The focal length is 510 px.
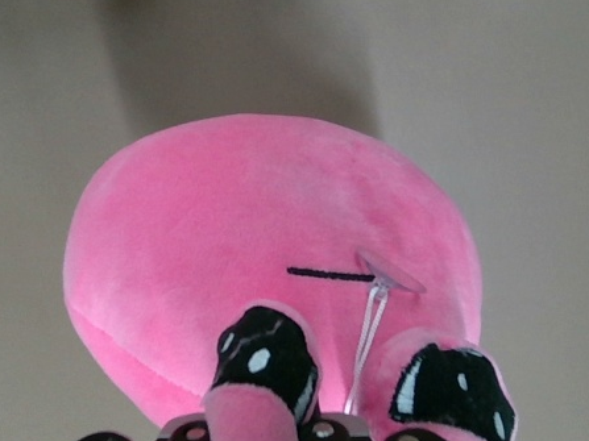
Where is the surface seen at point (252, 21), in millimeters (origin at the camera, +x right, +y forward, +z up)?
(-34, 403, 159)

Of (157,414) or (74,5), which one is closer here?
(157,414)

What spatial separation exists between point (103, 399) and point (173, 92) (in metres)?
0.311

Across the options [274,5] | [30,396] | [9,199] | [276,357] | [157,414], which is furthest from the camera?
[30,396]

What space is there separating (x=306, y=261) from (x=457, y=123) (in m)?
0.297

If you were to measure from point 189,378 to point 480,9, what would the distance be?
0.365m

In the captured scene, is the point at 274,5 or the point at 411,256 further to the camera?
the point at 274,5

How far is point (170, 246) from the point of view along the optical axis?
18.4cm

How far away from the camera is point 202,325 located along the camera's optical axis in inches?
6.62

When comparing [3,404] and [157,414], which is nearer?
[157,414]

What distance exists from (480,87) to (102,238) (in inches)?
13.32

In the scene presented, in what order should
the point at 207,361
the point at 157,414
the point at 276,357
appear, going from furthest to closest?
the point at 157,414, the point at 207,361, the point at 276,357

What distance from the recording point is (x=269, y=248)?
17.9 centimetres

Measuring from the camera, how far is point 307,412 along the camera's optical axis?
130 millimetres

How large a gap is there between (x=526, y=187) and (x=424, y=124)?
0.354 ft

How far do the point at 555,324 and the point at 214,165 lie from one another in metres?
0.414

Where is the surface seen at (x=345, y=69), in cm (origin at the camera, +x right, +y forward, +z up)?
(4.2, 41.3, 12.4)

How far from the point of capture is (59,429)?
20.65 inches

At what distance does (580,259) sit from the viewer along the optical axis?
18.13 inches

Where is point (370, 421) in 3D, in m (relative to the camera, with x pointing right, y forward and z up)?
(0.021, 0.140, -0.055)

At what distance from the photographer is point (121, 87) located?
421 mm

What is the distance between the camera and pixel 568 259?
1.511 feet

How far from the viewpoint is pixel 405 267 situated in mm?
176
